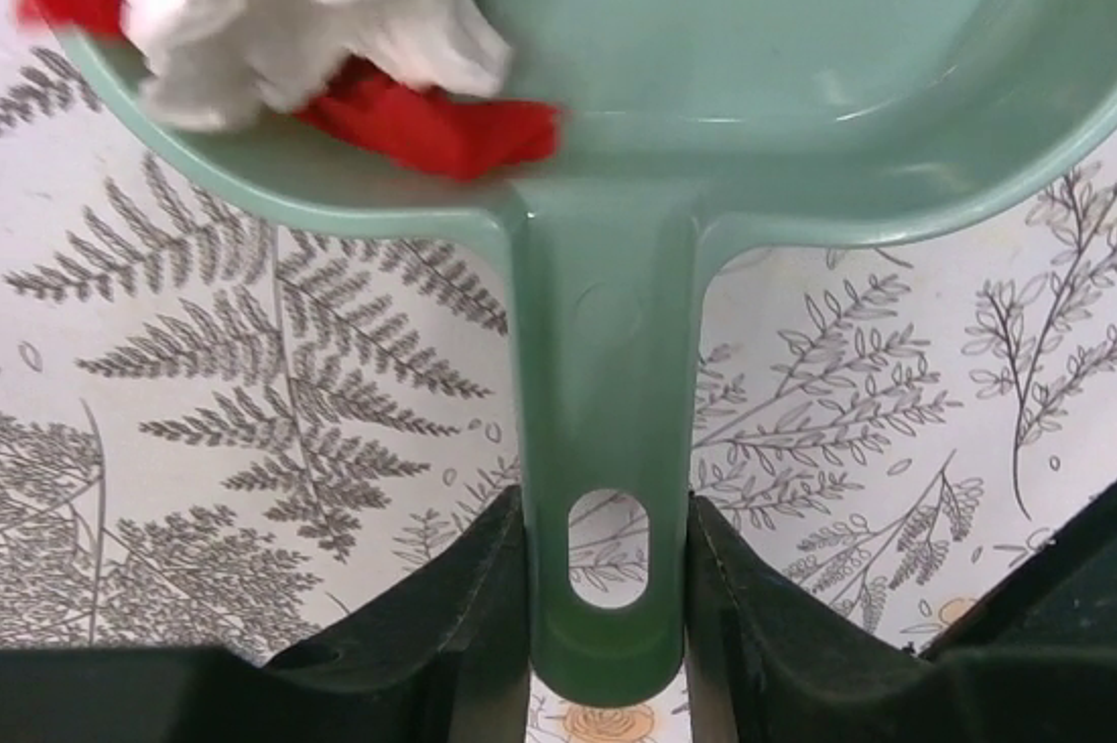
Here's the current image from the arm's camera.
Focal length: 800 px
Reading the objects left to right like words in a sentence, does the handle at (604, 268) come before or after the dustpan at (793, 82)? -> before
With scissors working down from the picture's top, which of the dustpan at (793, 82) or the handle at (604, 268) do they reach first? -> the dustpan
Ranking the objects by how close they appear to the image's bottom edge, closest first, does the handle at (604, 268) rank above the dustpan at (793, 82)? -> yes
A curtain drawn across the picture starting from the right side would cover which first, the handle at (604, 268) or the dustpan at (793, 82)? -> the dustpan
